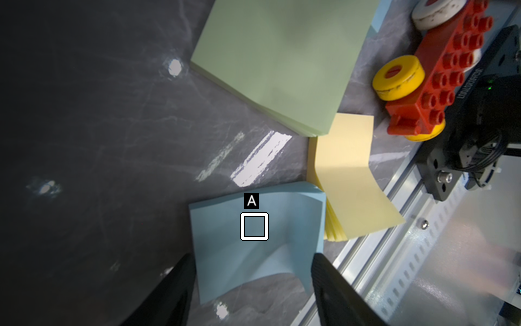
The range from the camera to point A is 4.2in.
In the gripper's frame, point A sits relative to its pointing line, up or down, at 0.3in up.
